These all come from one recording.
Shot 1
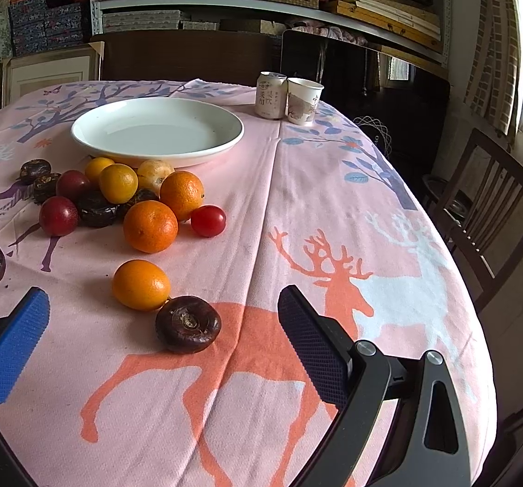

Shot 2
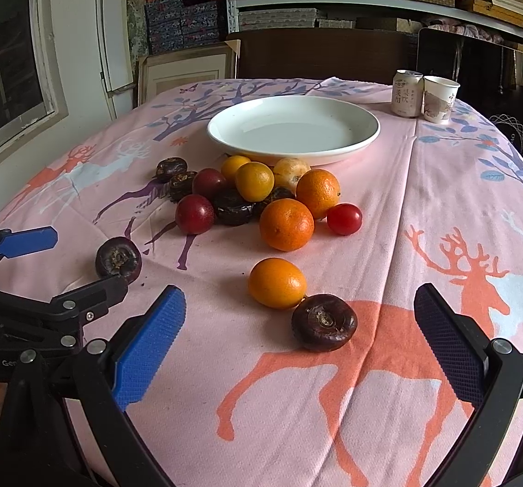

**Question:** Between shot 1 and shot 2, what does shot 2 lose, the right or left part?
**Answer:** right

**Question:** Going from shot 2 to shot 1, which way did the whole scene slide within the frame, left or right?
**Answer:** left

